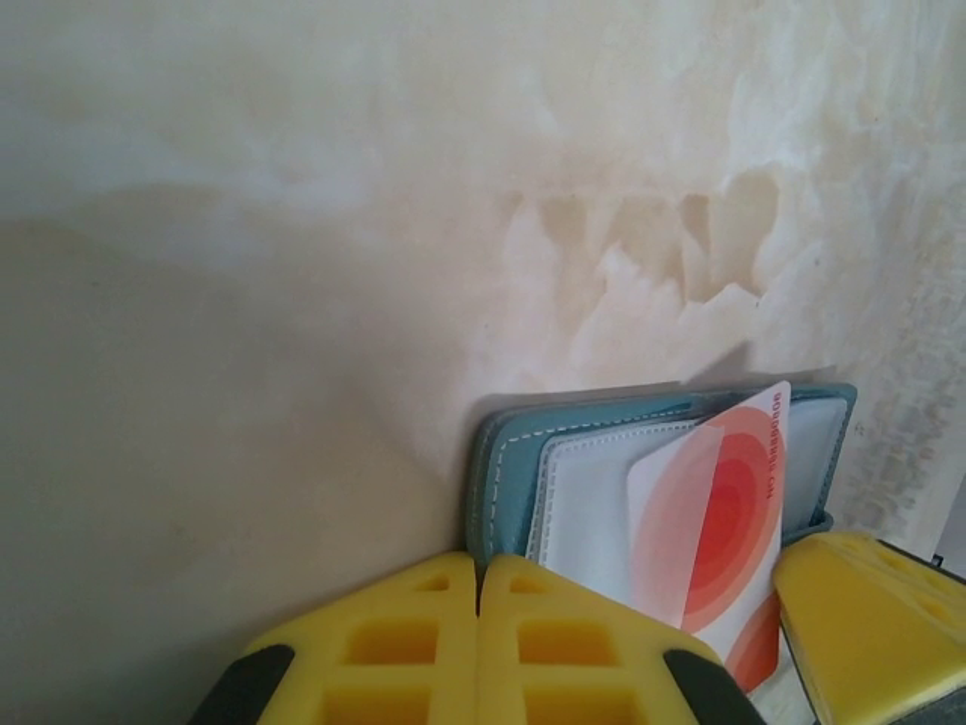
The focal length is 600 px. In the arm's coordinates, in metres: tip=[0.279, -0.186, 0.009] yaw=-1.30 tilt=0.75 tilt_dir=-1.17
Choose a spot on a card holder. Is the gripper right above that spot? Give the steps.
Card holder: pixel (506, 468)
Spot straight below the gripper: (471, 579)
Offset right in the image ≈ 0.002 m
Offset up in the image ≈ 0.021 m
Image right, in the arm's axes = (cos(yaw), sin(yaw)) = (cos(-1.30), sin(-1.30)) = (0.267, -0.964)
Image up, in the arm's axes = (-sin(yaw), cos(yaw)) = (0.964, 0.267)
Move = offset right · image right + offset up · image up = 0.002 · (0.267, -0.964) + 0.021 · (0.964, 0.267) = (0.021, 0.004) m
New position = tip + move = (0.279, -0.186) + (0.021, 0.004) = (0.300, -0.182) m
Length of the move = √(0.021² + 0.004²) = 0.021 m
Lined up (within 0.02 m)? 0.021 ≥ 0.02, so no
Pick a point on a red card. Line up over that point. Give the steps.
Red card: pixel (725, 506)
Spot straight below the gripper: (471, 579)
Offset right in the image ≈ 0.061 m
Offset up in the image ≈ -0.008 m, ignoring height (the point only appears above the landing spot because of the viewpoint)
Image right, in the arm's axes = (cos(yaw), sin(yaw)) = (cos(-1.30), sin(-1.30)) = (0.267, -0.964)
Image up, in the arm's axes = (-sin(yaw), cos(yaw)) = (0.964, 0.267)
Move = offset right · image right + offset up · image up = 0.061 · (0.267, -0.964) + (-0.008) · (0.964, 0.267) = (0.009, -0.061) m
New position = tip + move = (0.279, -0.186) + (0.009, -0.061) = (0.288, -0.247) m
Length of the move = √(0.009² + (-0.061)²) = 0.062 m
Lined up before the move (within 0.02 m)? 0.062 ≥ 0.02, so no
